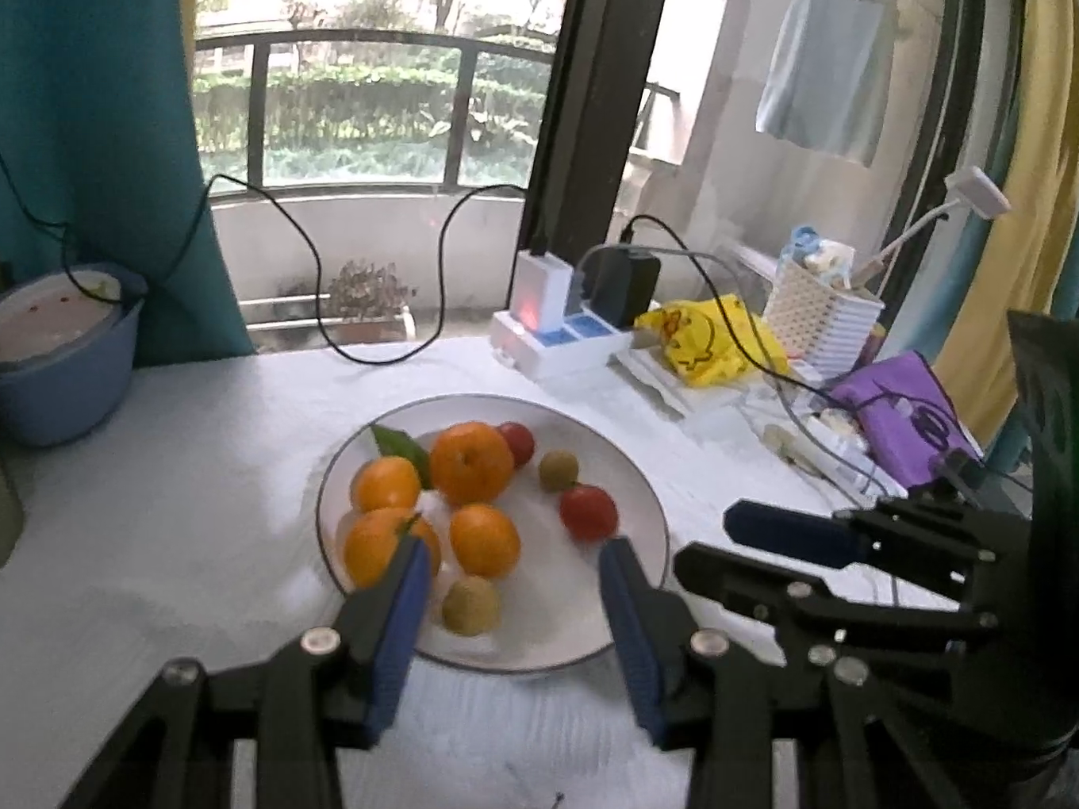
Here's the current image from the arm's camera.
**Which one is the better candidate to cover up the other by being placed over it, the white basket near 819,323 or the orange near 484,538?**
the white basket

**If a gripper carried one of them right in front of its camera, which would leave more of the scene visible, the white basket near 819,323 or the orange near 484,538?**
the orange

